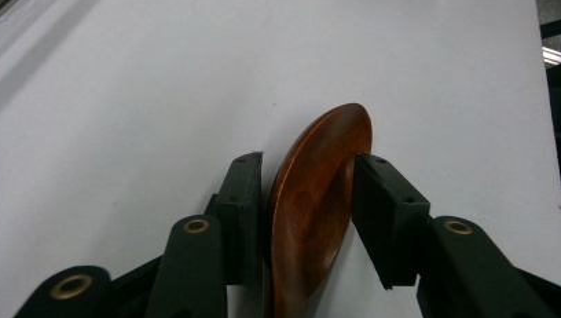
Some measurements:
> Which has more distance from the camera: point [95, 54] or point [404, 225]?
point [95, 54]
> Tell me the distance between point [512, 83] and point [268, 123]. [inches]
5.2 in
> Camera-to-point [512, 83] range? [inches]
6.1 in
> Point [316, 293] is it farther from camera than point [228, 121]?
no
> Tell me the distance between the camera and point [268, 123]. [inches]
5.1 in
> I'd like the distance from the camera to point [145, 186]. [inches]
4.4 in
> distance point [404, 225] and point [145, 186]
[inches]
3.6 in
